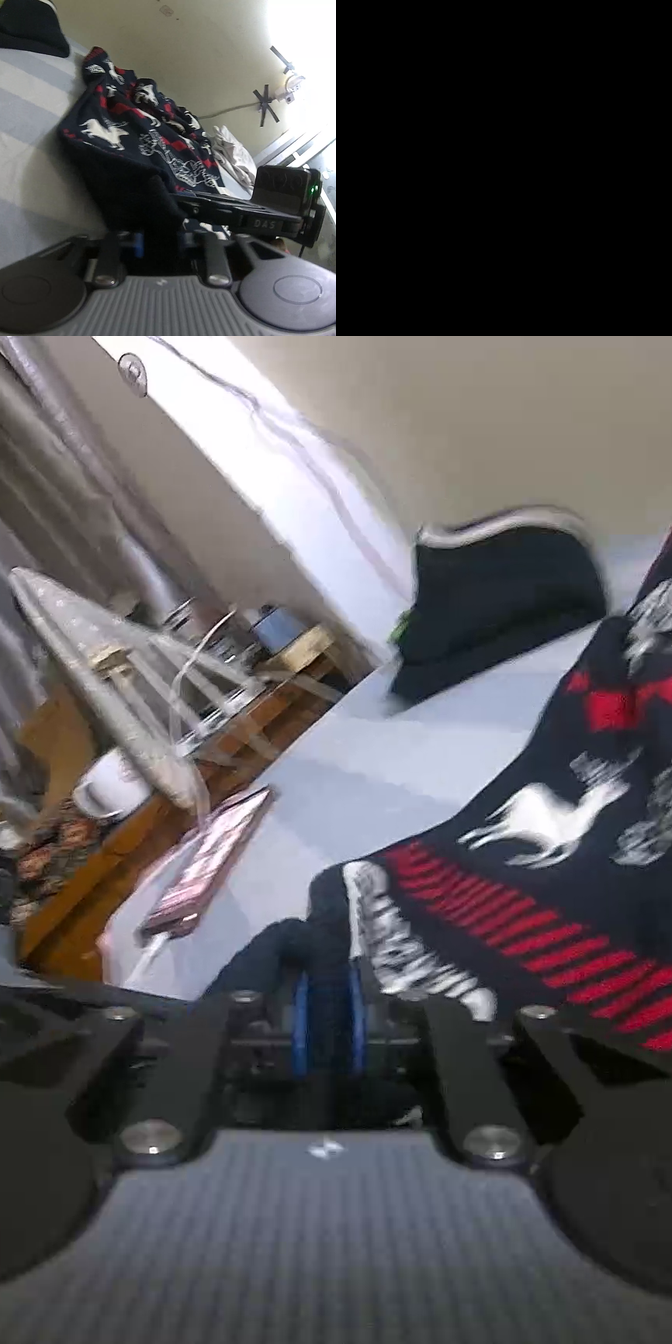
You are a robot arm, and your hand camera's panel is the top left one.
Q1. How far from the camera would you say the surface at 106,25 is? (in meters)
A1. 0.395 m

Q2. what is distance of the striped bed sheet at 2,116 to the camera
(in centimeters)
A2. 13.8 cm

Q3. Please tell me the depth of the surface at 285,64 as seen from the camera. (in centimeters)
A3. 54.8 cm

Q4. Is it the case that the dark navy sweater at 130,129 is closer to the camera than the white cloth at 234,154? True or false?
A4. true

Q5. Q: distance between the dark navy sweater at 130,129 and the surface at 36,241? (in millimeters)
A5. 204 mm

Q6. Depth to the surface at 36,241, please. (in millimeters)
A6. 111 mm

